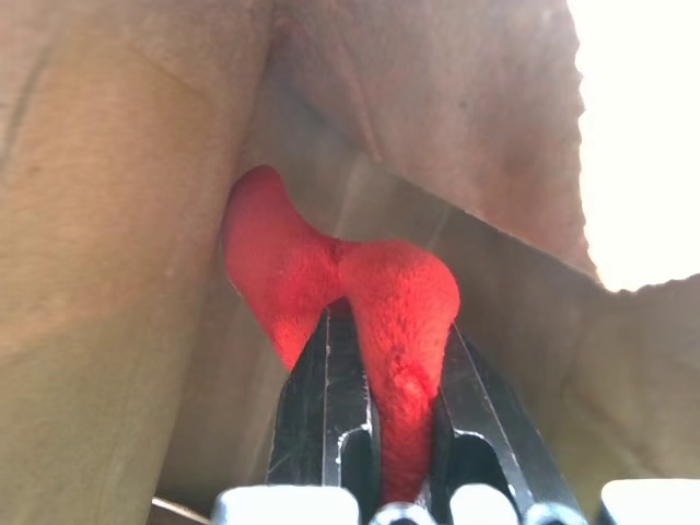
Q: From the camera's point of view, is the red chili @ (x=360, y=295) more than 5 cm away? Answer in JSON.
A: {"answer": true}
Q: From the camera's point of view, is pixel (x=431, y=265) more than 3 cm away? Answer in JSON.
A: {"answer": true}
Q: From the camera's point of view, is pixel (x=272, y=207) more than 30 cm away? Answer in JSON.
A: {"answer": false}
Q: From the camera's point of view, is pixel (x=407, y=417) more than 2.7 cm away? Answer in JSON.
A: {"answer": true}
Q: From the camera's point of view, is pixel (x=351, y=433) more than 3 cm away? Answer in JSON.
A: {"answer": true}
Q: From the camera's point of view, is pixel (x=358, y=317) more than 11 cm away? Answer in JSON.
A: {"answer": false}
